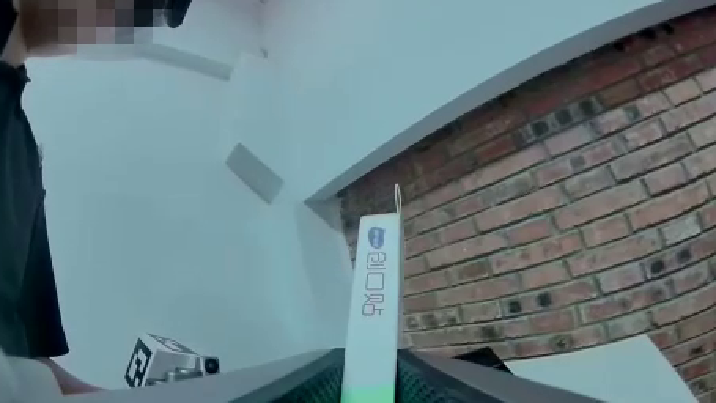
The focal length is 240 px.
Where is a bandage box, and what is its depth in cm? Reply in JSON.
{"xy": [373, 301], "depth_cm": 11.0}
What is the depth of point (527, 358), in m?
0.530
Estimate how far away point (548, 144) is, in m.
0.501
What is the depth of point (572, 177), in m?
0.472
